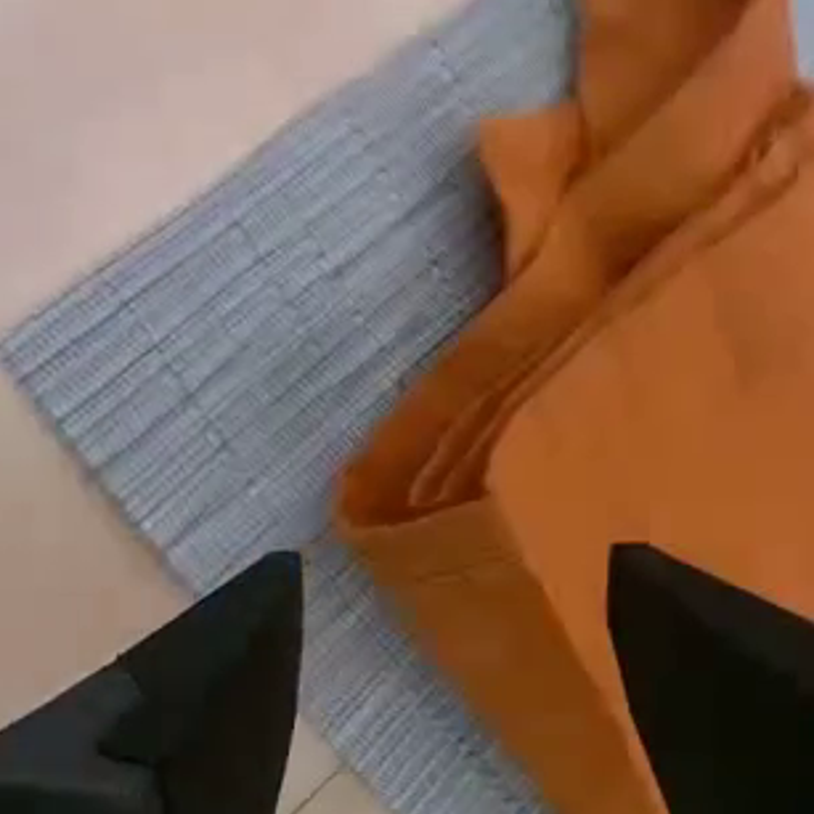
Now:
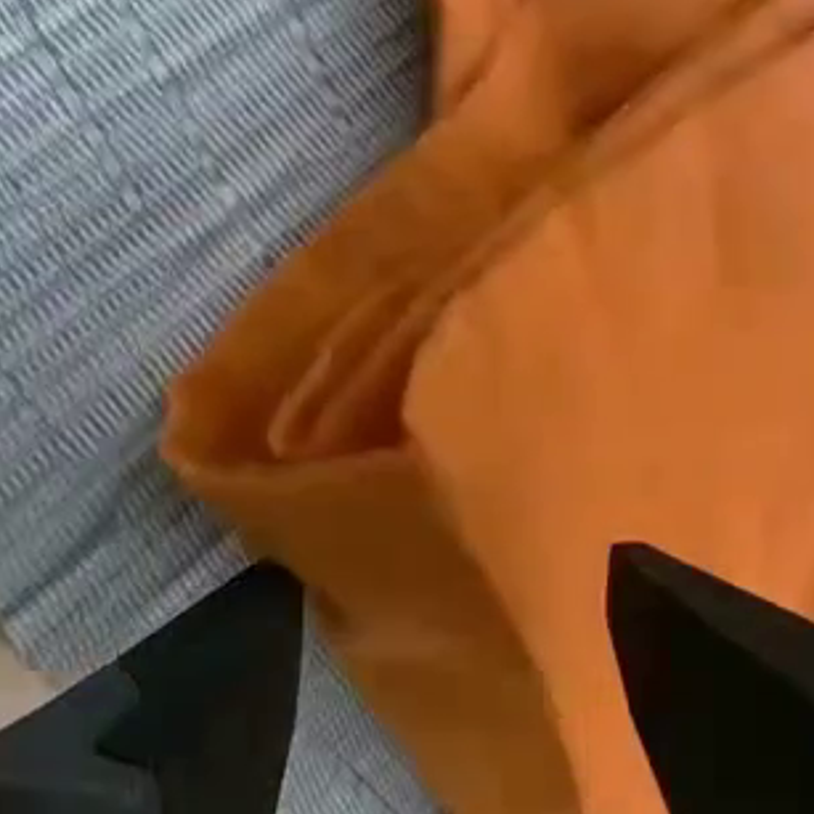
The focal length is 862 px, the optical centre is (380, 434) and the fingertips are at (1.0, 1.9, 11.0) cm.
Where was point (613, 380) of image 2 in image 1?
[650, 453]
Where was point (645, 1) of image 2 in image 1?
[652, 188]
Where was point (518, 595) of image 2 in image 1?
[570, 614]
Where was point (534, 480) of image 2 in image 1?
[595, 525]
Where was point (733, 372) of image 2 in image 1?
[749, 445]
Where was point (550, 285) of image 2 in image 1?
[594, 388]
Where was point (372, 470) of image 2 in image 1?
[462, 519]
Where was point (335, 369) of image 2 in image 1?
[447, 453]
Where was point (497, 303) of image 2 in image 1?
[552, 402]
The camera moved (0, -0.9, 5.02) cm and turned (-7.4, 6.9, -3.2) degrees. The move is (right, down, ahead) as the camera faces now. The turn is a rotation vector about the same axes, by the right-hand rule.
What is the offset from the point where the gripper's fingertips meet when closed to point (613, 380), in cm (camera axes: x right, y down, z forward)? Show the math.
Match in image 1: (650, 453)
Lens distortion: small
With the camera's turn undone = (650, 453) rotated by (7.4, -6.9, 3.2) degrees = (542, 354)
Parallax in x = 542 − 613 = -71 px
Pixels from centre = 542 − 380 = 162 px
Depth = (focal length × move right − pixels from centre × move ahead) ÷ parallax = (862 × 0 − 162 × 5.02) ÷ (-71) = (0 − 813.24) ÷ (-71) = -813.24 ÷ (-71) = 11.5 cm
Right of the camera = (x − centre x) × depth ÷ focal length = (613 − 380) × 11.5 ÷ 862 = 3.1 cm
Down from the camera = (y − centre y) × depth ÷ focal length = (380 − 434) × 11.5 ÷ 862 = -0.7 cm
From the fingertips = (right, down, depth) − fingertips = (3.1, -0.7, 11.5) − (1.0, 1.9, 11.0) = (2.1, -2.6, 0.5) cm
If I closed now, would that point be between the fingertips? no
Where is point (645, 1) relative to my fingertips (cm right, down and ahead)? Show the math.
Match in image 1: (652, 188)
Lens distortion: small
With the camera's turn undone = (652, 188) rotated by (7.4, -6.9, 3.2) degrees = (567, 86)
Parallax in y = 86 − 1 = 85 px
Pixels from centre = 86 − 434 = -348 px
Depth = (focal length × move down − pixels from centre × move ahead) ÷ parallax = (862 × (-0.9) − (-348) × 5.02) ÷ 85 = (-775.8 − (-1746.96)) ÷ 85 = 971.16 ÷ 85 = 11.4 cm
Right of the camera = (x − centre x) × depth ÷ focal length = (645 − 380) × 11.4 ÷ 862 = 3.5 cm
Down from the camera = (y − centre y) × depth ÷ focal length = (1 − 434) × 11.4 ÷ 862 = -5.7 cm
From the fingertips = (right, down, depth) − fingertips = (3.5, -5.7, 11.4) − (1.0, 1.9, 11.0) = (2.5, -7.6, 0.4) cm
If I closed now, would that point be between the fingertips? no
